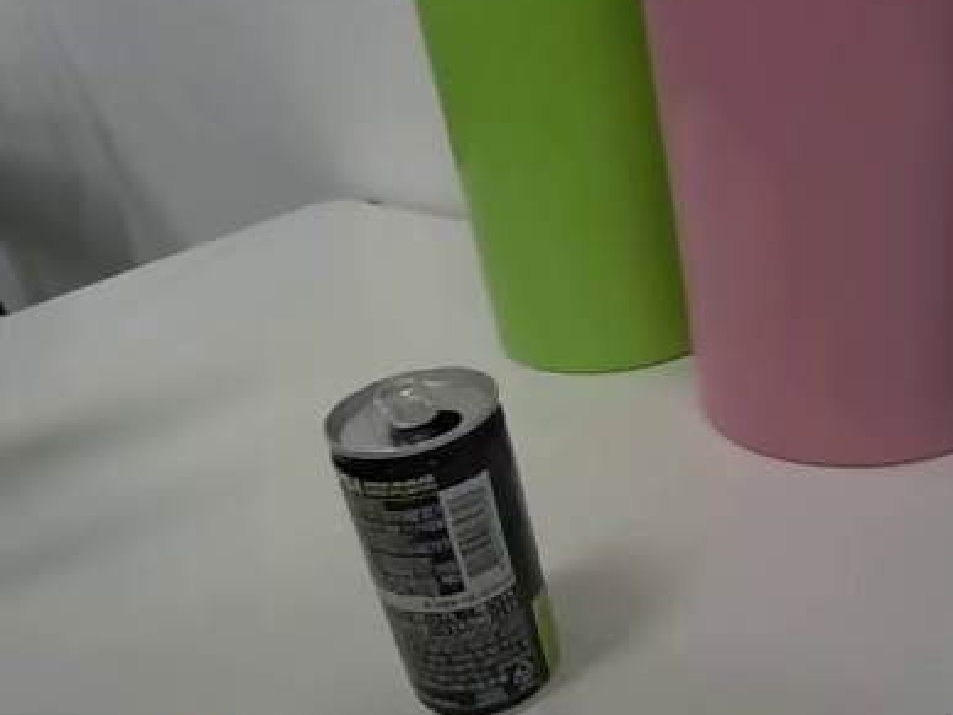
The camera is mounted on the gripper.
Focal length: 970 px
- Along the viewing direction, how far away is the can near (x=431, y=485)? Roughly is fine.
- Roughly 27 cm.
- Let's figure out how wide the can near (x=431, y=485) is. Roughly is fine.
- Roughly 5 cm.
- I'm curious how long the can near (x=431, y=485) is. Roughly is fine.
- Roughly 11 cm.
